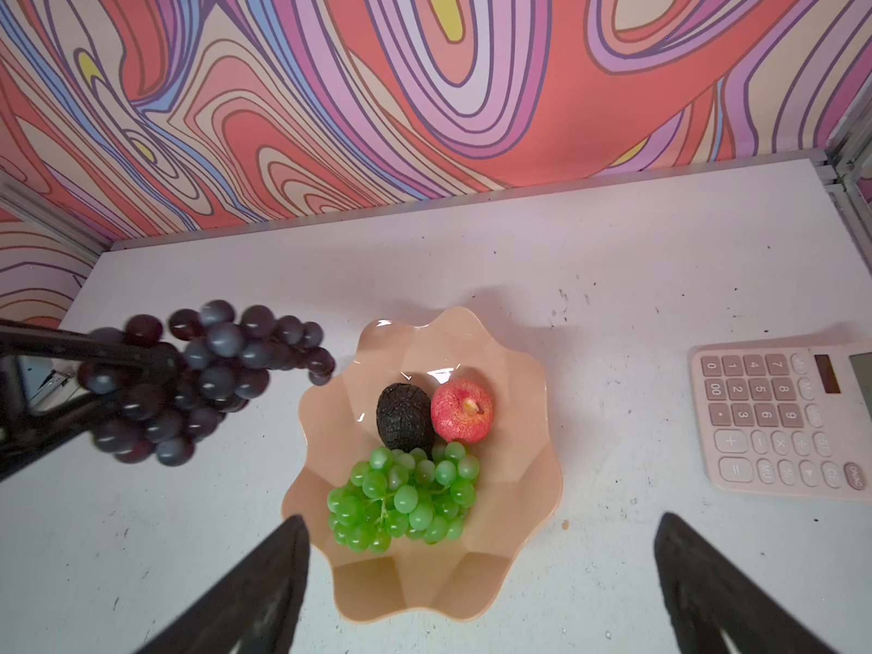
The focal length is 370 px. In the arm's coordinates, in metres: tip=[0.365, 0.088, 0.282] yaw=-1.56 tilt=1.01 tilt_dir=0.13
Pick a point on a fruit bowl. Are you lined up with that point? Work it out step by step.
Fruit bowl: pixel (448, 577)
Going straight down, the gripper lands at: (539, 552)
Gap right in the image ≈ -0.074 m
Gap up in the image ≈ -0.018 m
Image right, in the arm's axes = (cos(yaw), sin(yaw)) = (cos(-1.56), sin(-1.56)) = (0.011, -1.000)
Image up, in the arm's axes = (-sin(yaw), cos(yaw)) = (1.000, 0.011)
Move = gap right * image right + gap up * image up = -0.074 * (0.011, -1.000) + (-0.018) * (1.000, 0.011) = (-0.019, 0.074) m
Target = tip + move = (0.365, 0.088) + (-0.019, 0.074) = (0.346, 0.162) m
Length of the move = sqrt((-0.019)^2 + 0.074^2) = 0.076 m
Lined up (within 0.02 m)? 0.076 >= 0.02, so no
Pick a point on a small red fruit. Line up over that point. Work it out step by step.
Small red fruit: pixel (462, 405)
Going straight down, the gripper lands at: (539, 552)
Gap right in the image ≈ -0.063 m
Gap up in the image ≈ 0.111 m
Image right, in the arm's axes = (cos(yaw), sin(yaw)) = (cos(-1.56), sin(-1.56)) = (0.011, -1.000)
Image up, in the arm's axes = (-sin(yaw), cos(yaw)) = (1.000, 0.011)
Move = gap right * image right + gap up * image up = -0.063 * (0.011, -1.000) + 0.111 * (1.000, 0.011) = (0.110, 0.064) m
Target = tip + move = (0.365, 0.088) + (0.110, 0.064) = (0.475, 0.152) m
Length of the move = sqrt(0.110^2 + 0.064^2) = 0.127 m
Already lined up (within 0.02 m)? 0.127 >= 0.02, so no
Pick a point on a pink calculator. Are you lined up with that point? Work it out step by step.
Pink calculator: pixel (822, 421)
Going straight down, the gripper lands at: (539, 552)
Gap right in the image ≈ 0.250 m
Gap up in the image ≈ 0.093 m
Image right, in the arm's axes = (cos(yaw), sin(yaw)) = (cos(-1.56), sin(-1.56)) = (0.011, -1.000)
Image up, in the arm's axes = (-sin(yaw), cos(yaw)) = (1.000, 0.011)
Move = gap right * image right + gap up * image up = 0.250 * (0.011, -1.000) + 0.093 * (1.000, 0.011) = (0.096, -0.249) m
Target = tip + move = (0.365, 0.088) + (0.096, -0.249) = (0.461, -0.161) m
Length of the move = sqrt(0.096^2 + (-0.249)^2) = 0.267 m
Lined up (within 0.02 m)? 0.267 >= 0.02, so no
